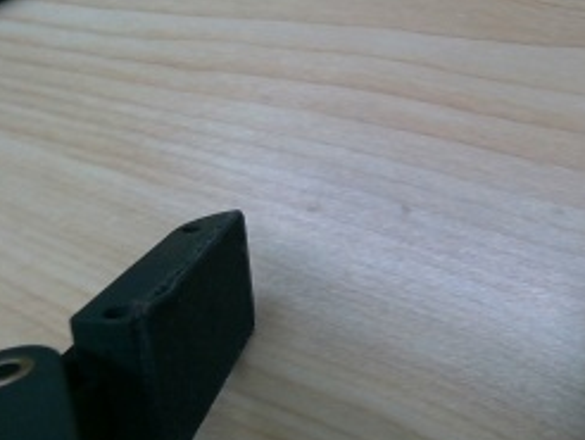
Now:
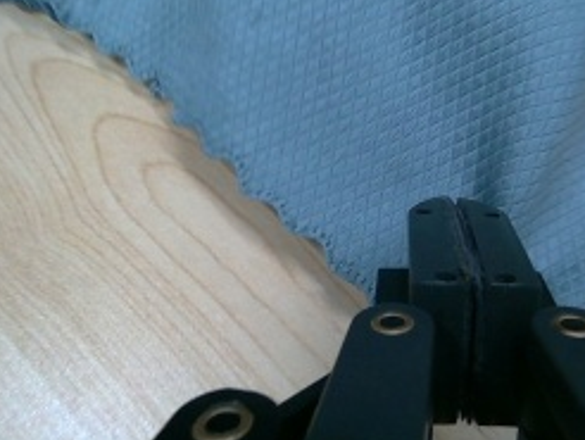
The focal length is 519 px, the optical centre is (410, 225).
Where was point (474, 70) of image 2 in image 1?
out of view
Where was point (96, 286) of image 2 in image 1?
out of view
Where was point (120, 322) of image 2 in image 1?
out of view
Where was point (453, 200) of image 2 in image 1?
out of view
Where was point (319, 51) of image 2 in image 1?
out of view
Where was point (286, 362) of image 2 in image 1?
out of view
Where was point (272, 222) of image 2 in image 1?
out of view
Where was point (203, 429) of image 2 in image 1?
on the gripper
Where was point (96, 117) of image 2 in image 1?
out of view
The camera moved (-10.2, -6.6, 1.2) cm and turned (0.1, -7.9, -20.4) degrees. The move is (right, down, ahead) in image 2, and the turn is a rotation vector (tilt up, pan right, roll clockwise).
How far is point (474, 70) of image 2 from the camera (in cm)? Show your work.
In image 1: out of view, so can't triangulate
Depth by eye ≈ 11.1 cm
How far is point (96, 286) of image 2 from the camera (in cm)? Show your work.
In image 1: out of view, so can't triangulate
Depth by eye ≈ 11.7 cm
